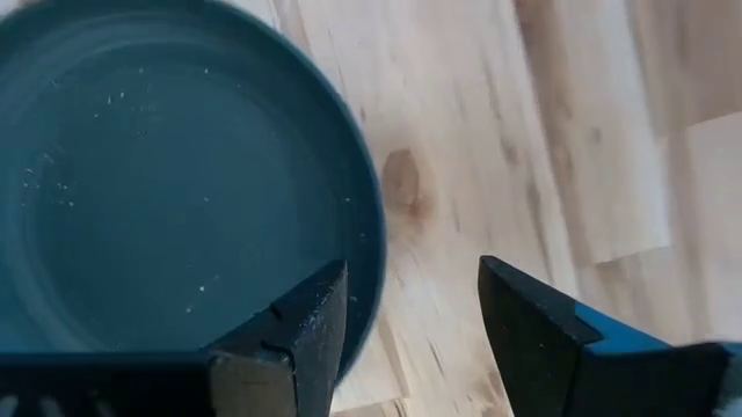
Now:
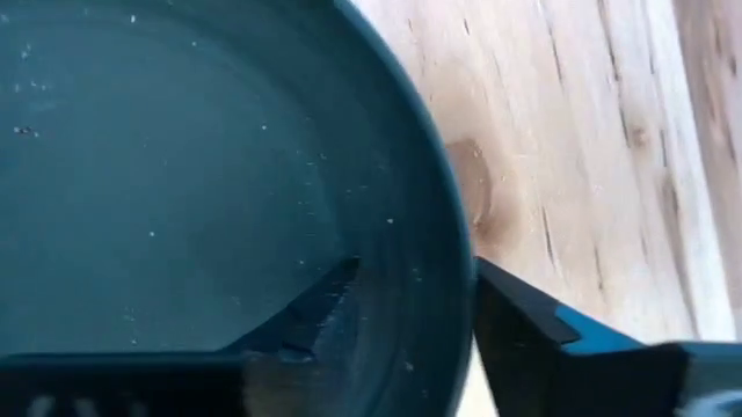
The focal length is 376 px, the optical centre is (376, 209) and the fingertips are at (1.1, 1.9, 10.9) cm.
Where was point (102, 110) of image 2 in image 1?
[182, 122]
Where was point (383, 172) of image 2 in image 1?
[344, 168]
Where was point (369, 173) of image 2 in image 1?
[337, 168]
